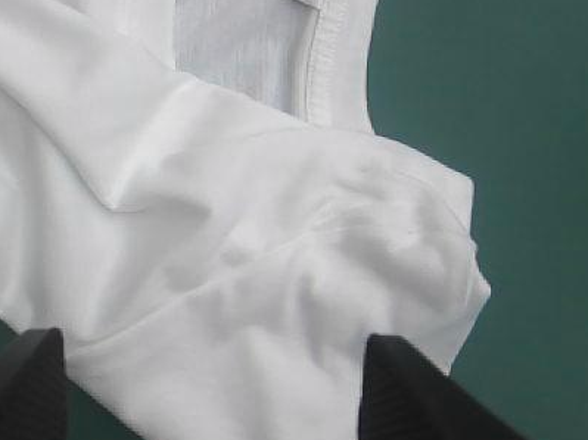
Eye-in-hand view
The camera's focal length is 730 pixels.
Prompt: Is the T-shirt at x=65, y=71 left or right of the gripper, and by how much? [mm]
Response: Left by 58 mm.

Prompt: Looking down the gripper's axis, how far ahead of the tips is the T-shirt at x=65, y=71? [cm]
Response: 18.6 cm.

